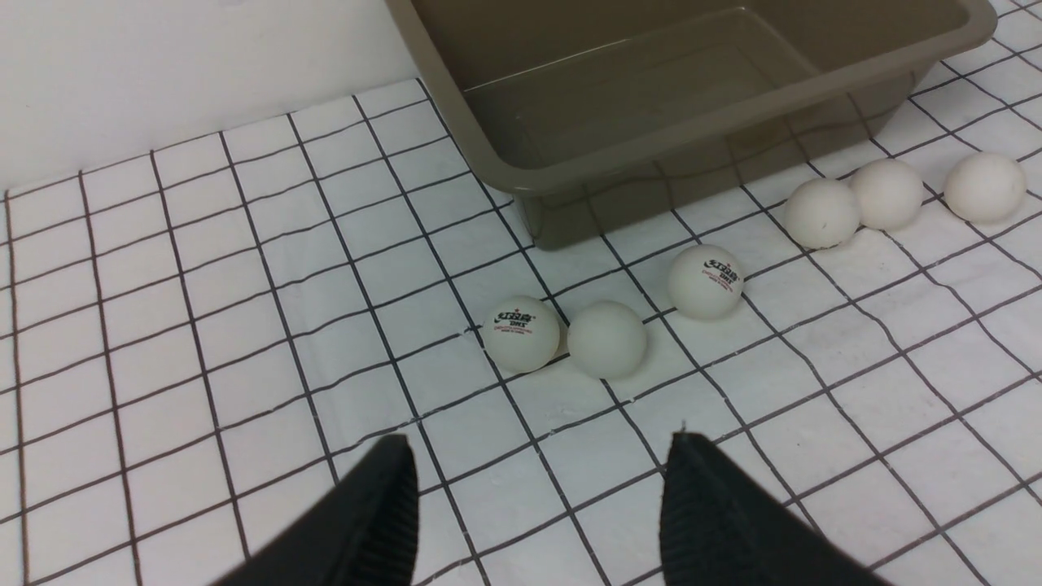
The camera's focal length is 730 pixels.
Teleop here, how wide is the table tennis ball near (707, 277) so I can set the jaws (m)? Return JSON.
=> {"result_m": 0.038}
